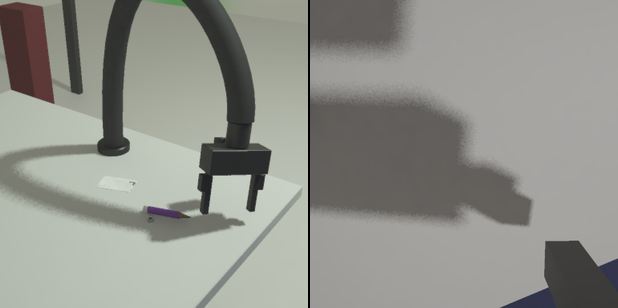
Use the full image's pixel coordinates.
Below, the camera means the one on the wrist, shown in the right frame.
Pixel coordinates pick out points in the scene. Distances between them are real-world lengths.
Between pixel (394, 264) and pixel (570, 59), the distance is 0.14 meters.
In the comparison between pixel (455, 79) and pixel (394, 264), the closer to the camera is pixel (455, 79).
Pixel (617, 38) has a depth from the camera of 0.12 meters.
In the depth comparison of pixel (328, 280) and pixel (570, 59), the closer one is pixel (570, 59).
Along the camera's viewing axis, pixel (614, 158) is 0.14 meters out.
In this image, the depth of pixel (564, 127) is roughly 0.14 meters.
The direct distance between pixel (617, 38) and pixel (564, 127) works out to 0.04 meters.
